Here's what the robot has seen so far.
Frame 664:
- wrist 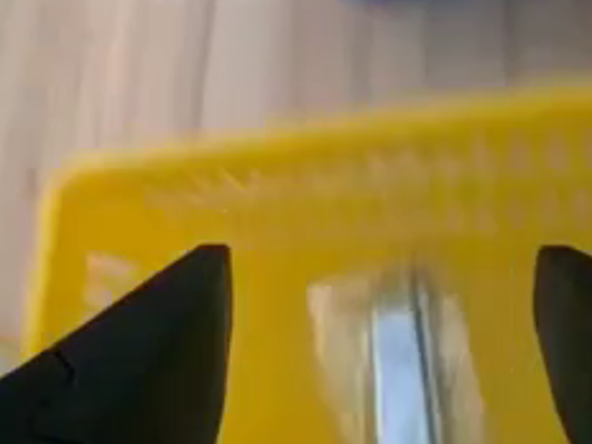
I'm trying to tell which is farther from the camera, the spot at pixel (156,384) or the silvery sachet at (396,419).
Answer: the silvery sachet at (396,419)
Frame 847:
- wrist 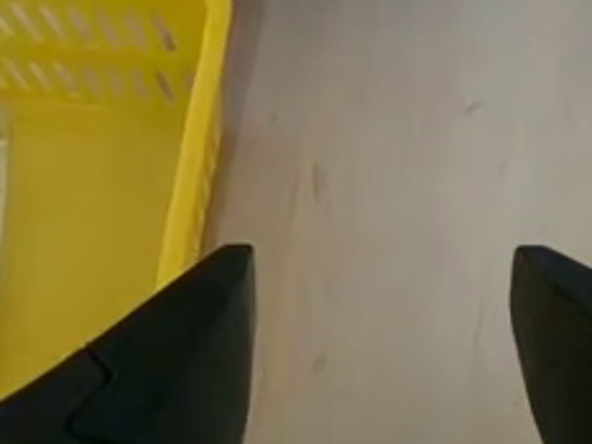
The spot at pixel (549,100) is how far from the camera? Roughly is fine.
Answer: around 0.21 m
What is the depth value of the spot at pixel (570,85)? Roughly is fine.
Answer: around 0.21 m
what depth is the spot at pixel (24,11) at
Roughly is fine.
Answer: around 0.19 m
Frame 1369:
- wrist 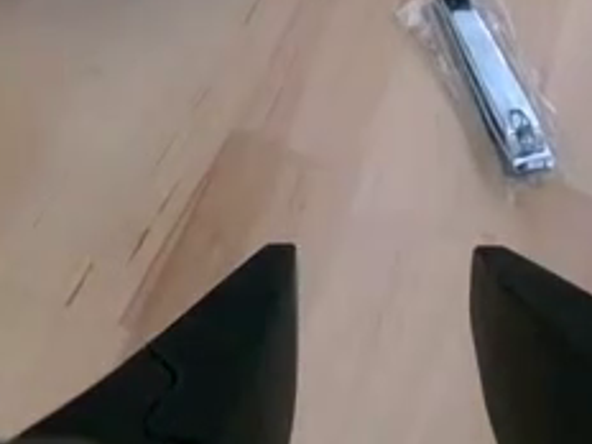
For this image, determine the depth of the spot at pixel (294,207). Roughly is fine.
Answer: around 0.26 m
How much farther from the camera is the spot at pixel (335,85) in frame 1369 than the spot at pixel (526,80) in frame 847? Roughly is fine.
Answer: 0.06 m
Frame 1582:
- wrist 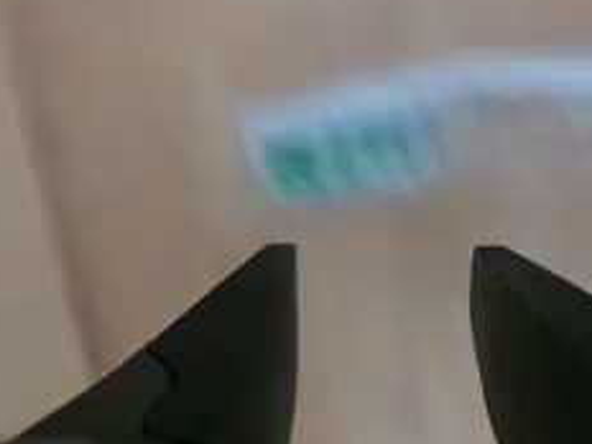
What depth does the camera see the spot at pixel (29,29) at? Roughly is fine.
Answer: around 0.16 m
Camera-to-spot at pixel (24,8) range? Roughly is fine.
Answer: around 0.16 m
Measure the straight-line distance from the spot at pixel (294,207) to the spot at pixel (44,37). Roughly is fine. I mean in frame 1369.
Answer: around 0.11 m
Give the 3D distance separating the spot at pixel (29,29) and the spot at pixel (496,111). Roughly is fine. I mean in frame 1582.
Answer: around 0.09 m
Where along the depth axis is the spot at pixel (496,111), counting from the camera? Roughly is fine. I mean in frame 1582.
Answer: around 0.16 m
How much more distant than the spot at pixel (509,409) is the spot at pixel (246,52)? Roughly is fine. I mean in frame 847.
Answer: around 0.03 m
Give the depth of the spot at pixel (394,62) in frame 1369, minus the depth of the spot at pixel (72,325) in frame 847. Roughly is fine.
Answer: 0.07 m
